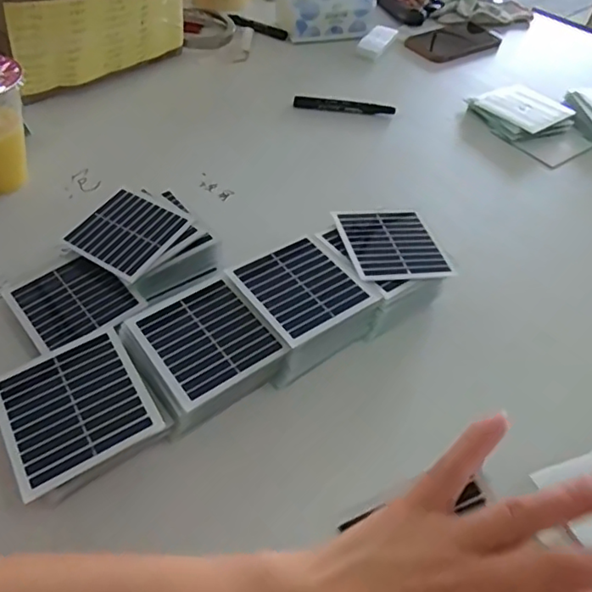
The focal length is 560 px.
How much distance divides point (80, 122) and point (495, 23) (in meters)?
0.707

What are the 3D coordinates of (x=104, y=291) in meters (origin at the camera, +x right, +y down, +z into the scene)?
(-0.164, -0.005, 0.469)

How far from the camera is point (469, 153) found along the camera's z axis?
28.07 inches

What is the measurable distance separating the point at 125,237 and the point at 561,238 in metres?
0.479

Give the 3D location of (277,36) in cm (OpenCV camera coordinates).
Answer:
(-2.8, -40.7, 84.4)

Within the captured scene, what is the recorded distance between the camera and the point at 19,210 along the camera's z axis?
54.3cm

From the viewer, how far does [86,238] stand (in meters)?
0.480

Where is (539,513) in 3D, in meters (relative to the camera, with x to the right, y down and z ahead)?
(0.106, 0.094, 0.279)

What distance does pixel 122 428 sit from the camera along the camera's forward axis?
0.361 metres

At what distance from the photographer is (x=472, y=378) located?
65.2 cm

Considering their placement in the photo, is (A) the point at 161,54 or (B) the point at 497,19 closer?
(A) the point at 161,54

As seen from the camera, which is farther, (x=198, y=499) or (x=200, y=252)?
(x=198, y=499)

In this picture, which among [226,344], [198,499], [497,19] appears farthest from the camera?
[497,19]

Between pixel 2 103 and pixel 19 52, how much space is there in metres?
0.147

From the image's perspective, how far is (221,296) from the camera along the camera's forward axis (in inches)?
17.44

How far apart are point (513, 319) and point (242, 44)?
0.538 metres

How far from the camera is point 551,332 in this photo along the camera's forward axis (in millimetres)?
644

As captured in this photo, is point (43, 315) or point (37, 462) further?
point (43, 315)

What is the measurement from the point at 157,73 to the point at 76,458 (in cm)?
55.7

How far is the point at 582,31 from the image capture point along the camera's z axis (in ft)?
3.325

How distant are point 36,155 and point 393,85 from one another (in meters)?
0.483

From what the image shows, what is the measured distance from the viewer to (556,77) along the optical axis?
0.888 metres

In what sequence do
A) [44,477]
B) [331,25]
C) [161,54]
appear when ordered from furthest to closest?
[331,25]
[161,54]
[44,477]
